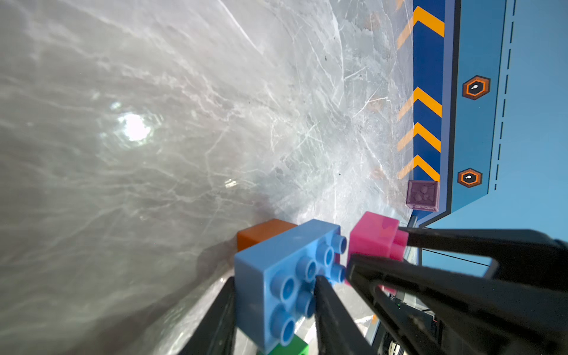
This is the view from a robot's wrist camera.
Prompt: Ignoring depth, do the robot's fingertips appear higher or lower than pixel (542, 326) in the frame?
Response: higher

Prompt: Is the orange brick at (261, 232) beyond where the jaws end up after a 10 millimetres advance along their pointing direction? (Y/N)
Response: Y

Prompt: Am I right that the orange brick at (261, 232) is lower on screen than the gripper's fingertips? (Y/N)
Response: N

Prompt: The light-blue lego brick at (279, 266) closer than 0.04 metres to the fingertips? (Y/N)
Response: Y

